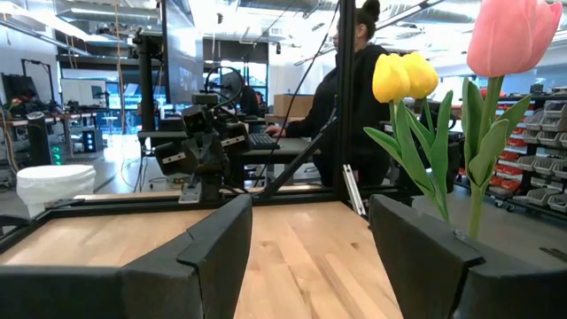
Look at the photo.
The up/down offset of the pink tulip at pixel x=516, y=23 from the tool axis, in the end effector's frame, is 7.4 cm up.
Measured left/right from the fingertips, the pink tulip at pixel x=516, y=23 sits 11.5 cm right.
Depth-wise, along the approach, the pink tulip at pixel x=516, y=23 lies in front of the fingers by 7.5 cm.
